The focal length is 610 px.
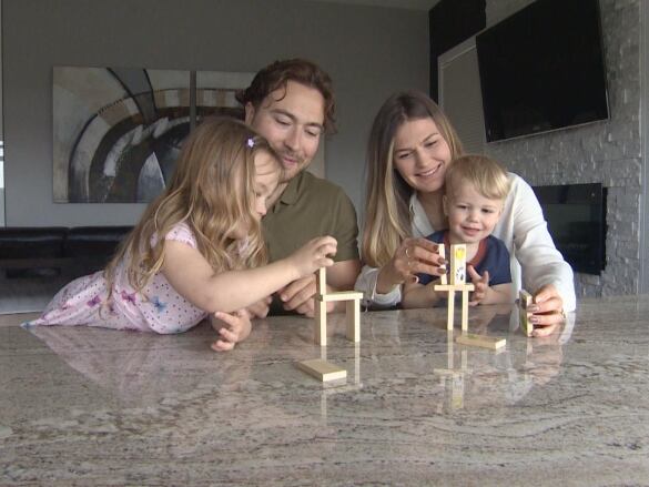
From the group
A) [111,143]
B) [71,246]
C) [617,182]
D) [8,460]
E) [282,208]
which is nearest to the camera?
[8,460]

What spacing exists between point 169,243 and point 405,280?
0.49m

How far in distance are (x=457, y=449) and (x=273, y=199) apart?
1236mm

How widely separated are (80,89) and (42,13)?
2.17ft

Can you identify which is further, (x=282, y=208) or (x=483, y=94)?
(x=483, y=94)

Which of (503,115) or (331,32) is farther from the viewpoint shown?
(331,32)

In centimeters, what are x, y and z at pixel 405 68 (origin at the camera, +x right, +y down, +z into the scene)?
(76, -165, 568)

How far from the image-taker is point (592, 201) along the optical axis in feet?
11.4

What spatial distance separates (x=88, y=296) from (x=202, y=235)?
0.35m

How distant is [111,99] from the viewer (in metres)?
5.00

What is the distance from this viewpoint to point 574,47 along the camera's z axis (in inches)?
135

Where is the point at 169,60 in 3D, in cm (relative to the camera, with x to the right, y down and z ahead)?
(-130, -154, 514)

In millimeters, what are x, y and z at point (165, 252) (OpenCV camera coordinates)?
(-300, 17, 1159)

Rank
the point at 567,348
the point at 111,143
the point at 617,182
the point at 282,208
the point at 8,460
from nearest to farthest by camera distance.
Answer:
the point at 8,460
the point at 567,348
the point at 282,208
the point at 617,182
the point at 111,143

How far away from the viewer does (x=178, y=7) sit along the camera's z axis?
16.9ft

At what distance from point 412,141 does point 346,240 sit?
0.36 m

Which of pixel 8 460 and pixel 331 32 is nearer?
pixel 8 460

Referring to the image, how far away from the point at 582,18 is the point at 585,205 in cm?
106

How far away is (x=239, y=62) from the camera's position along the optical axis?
5276 mm

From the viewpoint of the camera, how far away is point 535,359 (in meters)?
0.88

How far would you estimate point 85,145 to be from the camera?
4.99m

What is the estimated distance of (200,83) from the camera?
5165 millimetres

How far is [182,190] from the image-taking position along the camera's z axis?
1.32 meters
